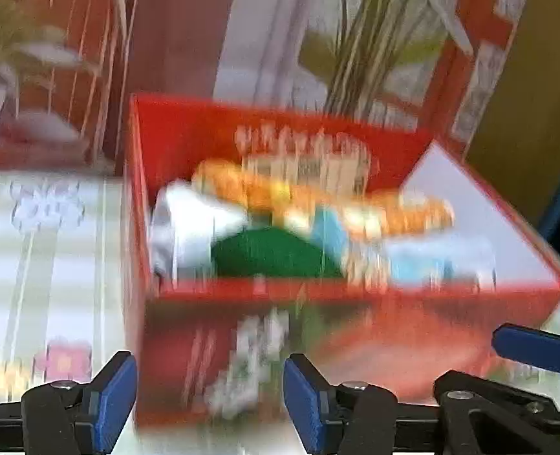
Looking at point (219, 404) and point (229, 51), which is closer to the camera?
point (219, 404)

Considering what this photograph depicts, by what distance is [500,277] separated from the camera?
380 millimetres

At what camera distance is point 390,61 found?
605 mm

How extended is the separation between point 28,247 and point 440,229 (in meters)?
0.360

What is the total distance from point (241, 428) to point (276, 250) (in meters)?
0.135

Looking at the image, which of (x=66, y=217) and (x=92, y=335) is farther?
(x=66, y=217)

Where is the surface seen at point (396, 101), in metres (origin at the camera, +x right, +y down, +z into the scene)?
(0.165, -0.173, 0.641)

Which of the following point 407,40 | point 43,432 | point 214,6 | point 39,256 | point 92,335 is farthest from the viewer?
point 407,40

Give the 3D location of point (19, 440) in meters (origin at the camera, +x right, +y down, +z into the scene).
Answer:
(-0.052, 0.043, 0.080)

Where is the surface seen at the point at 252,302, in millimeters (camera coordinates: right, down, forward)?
(-13, 36, 230)

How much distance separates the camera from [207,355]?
0.245m

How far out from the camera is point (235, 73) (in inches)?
22.99

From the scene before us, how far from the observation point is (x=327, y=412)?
3.98 inches

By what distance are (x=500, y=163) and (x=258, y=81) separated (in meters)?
0.443

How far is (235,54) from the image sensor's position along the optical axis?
1.869 feet

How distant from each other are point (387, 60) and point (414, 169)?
185 millimetres

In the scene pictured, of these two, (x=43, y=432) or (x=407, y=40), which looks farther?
(x=407, y=40)

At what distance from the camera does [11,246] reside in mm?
380

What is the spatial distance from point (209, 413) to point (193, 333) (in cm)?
8.1

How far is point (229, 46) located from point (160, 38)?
3.34 inches

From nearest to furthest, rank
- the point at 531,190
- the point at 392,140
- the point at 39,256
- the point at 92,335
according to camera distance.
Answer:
the point at 92,335
the point at 39,256
the point at 392,140
the point at 531,190

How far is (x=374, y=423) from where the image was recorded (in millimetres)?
85

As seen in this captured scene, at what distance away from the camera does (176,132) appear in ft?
1.347
